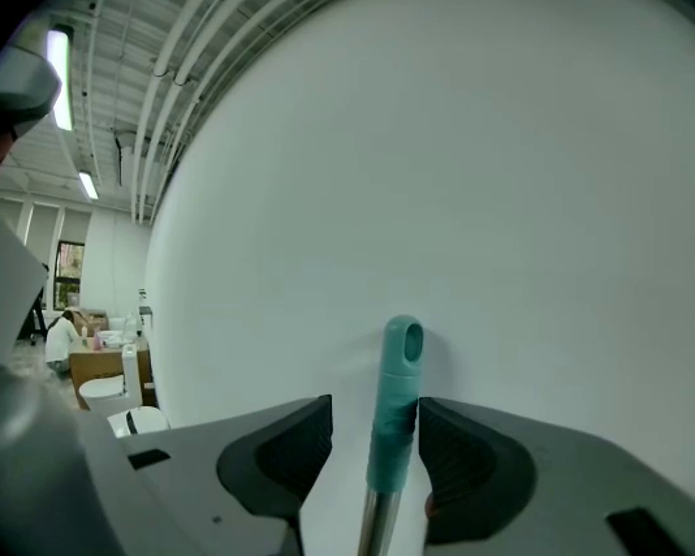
Depth of point (x=501, y=197) from the viewer in millimeters?
Answer:
97mm
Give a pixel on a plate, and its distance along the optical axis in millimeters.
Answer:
The camera can't see the plate from here.
Tell me which of the mop handle and point (x=346, y=168) sits nearer to the lens.
Answer:
the mop handle
Estimate depth: point (x=340, y=124). [millimeters]
Answer:
183mm
